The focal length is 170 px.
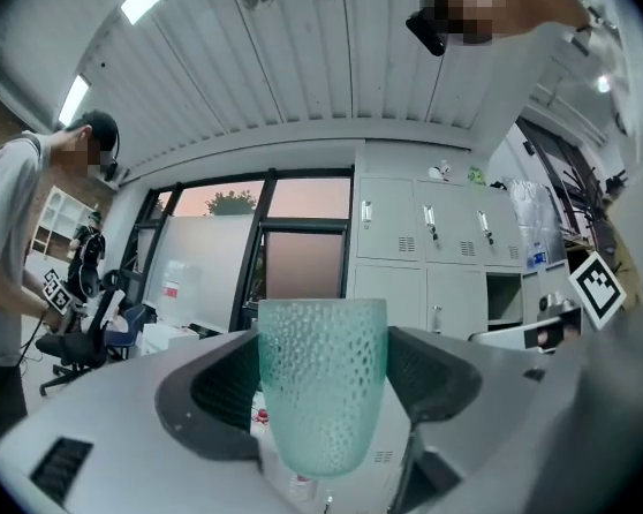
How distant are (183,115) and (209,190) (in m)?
1.010

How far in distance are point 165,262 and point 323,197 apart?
2.131m

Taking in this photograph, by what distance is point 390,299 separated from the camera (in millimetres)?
642

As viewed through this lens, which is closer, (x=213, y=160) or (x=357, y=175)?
(x=357, y=175)

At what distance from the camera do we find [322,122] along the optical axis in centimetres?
146.2

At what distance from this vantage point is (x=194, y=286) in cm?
106.3

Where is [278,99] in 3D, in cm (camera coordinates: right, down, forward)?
(-40.7, -148.9, 126.5)

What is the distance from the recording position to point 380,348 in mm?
81

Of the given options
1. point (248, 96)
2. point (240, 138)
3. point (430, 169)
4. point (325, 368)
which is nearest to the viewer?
point (325, 368)

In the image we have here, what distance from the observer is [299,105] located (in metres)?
1.323

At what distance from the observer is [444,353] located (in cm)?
5.2

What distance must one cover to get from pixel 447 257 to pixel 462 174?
1.192 metres

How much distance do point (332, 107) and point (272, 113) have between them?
610 mm

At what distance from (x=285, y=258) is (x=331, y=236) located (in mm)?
477

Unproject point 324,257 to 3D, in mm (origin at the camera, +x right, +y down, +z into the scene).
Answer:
(26, 6, 1560)

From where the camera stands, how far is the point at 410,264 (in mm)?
665

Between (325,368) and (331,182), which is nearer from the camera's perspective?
(325,368)

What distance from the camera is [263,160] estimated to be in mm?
1724

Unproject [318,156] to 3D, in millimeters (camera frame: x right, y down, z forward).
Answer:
(-27, -1028, 1611)

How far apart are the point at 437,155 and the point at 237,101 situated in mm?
2014

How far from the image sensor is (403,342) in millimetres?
73

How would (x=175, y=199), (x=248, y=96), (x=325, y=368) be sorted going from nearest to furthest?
(x=325, y=368) < (x=248, y=96) < (x=175, y=199)

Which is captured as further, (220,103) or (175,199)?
(175,199)
